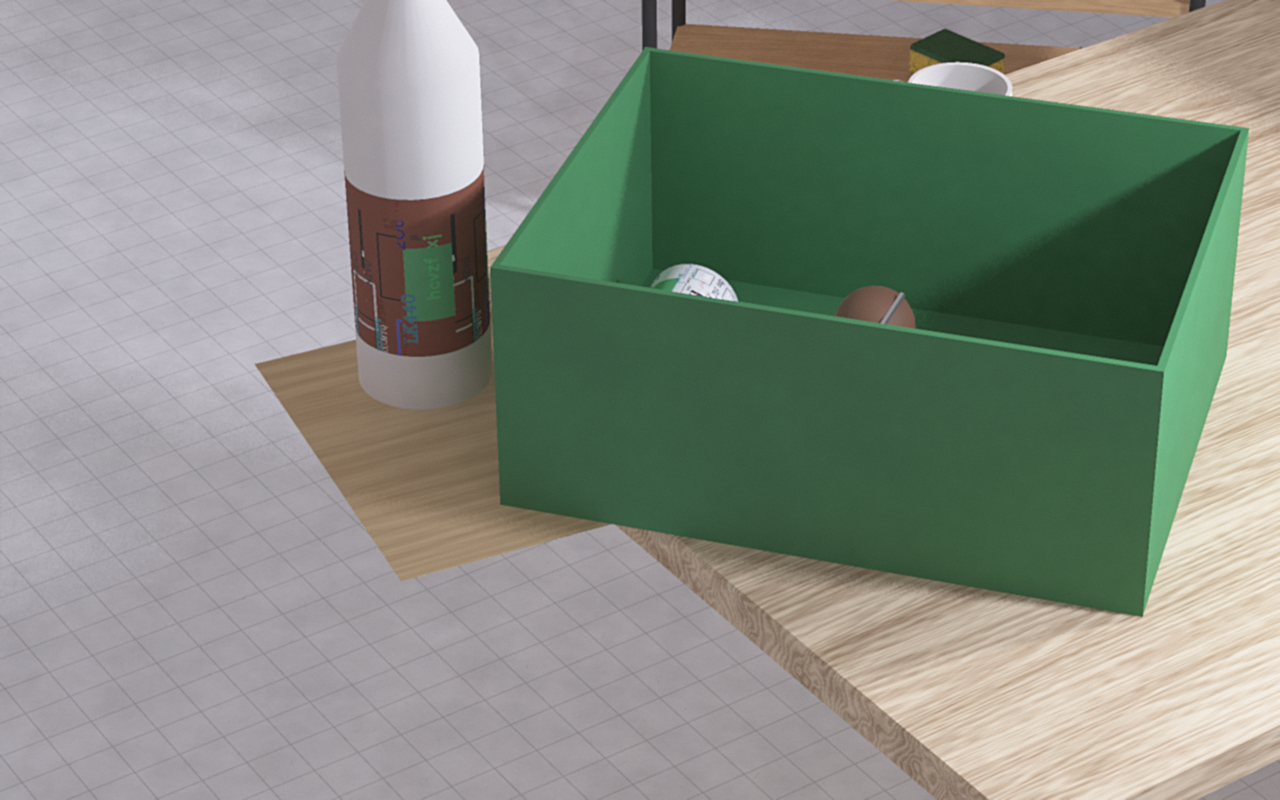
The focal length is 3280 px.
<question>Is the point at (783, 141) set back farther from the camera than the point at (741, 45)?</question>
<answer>no</answer>
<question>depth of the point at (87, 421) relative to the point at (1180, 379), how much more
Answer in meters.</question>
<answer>1.32 m</answer>
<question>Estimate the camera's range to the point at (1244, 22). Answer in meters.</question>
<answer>2.57 m</answer>
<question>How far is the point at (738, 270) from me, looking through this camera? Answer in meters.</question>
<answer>2.24 m</answer>
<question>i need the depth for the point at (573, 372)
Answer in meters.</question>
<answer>1.95 m</answer>
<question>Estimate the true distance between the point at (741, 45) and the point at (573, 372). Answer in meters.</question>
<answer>1.62 m</answer>
